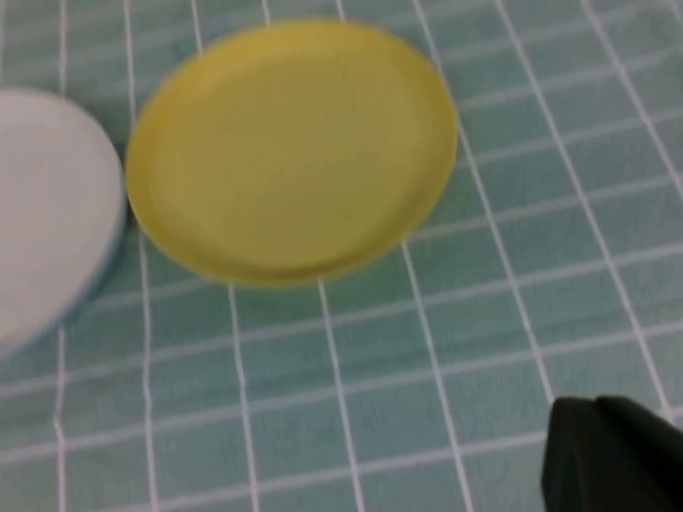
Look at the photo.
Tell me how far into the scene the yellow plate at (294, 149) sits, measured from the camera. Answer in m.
Roughly 0.38m.

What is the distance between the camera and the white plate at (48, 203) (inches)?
Depth: 15in.

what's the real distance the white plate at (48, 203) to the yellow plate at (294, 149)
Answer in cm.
I'd say 15cm.

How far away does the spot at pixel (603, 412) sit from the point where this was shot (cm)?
Maybe 10cm.

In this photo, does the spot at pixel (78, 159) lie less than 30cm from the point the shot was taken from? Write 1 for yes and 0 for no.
0

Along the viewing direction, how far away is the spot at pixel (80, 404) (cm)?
33cm or so.

